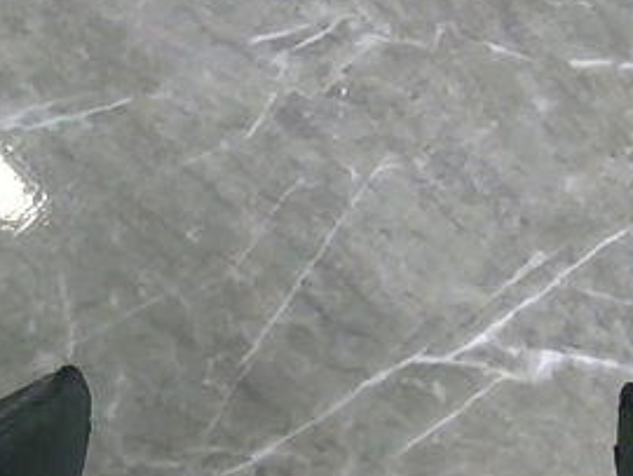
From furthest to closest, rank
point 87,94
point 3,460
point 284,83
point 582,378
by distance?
point 582,378 > point 284,83 > point 87,94 > point 3,460

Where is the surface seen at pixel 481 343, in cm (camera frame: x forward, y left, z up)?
(36.8, -6.7, -4.3)

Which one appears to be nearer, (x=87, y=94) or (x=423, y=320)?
(x=87, y=94)

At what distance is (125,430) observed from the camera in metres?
0.302

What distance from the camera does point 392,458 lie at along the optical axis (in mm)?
345

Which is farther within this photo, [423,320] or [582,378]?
[582,378]

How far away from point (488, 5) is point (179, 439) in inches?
8.36

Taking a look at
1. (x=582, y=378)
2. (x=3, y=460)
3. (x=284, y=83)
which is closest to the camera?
(x=3, y=460)

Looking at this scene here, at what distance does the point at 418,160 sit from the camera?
359 millimetres

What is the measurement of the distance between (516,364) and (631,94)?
13.8cm

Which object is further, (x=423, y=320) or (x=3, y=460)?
(x=423, y=320)

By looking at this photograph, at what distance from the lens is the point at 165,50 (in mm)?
316

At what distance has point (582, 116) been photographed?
0.399 metres

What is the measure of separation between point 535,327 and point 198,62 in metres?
0.174

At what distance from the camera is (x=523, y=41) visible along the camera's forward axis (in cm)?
38.6

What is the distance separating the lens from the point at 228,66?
0.326 metres

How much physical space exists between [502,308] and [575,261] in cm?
4.5

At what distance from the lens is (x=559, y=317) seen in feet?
1.267

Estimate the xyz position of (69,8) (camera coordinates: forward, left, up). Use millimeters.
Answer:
(303, 78, 73)

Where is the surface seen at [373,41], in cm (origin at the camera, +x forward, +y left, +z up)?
(35.3, -2.2, 7.5)

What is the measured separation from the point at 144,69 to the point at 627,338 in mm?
239

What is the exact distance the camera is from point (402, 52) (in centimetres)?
35.8

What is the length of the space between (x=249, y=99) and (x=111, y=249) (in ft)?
0.237
